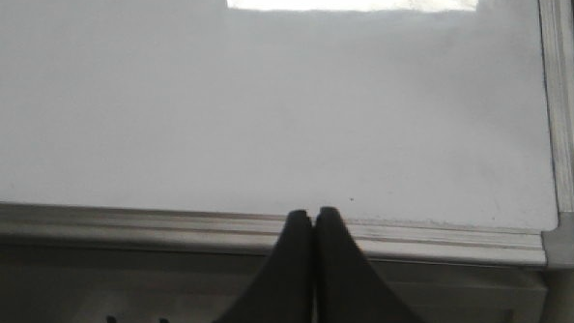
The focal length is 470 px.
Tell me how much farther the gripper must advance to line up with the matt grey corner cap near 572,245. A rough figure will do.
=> About 12cm.
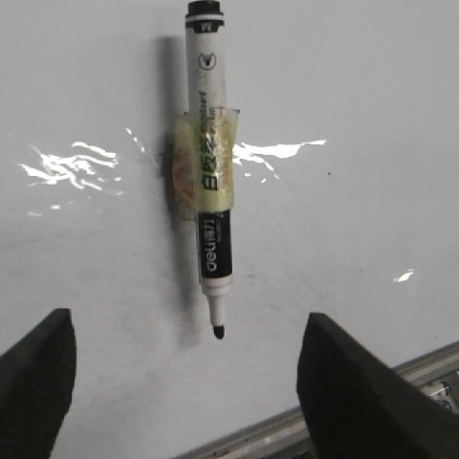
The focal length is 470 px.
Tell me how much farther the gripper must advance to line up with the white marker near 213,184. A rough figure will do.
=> About 8cm.
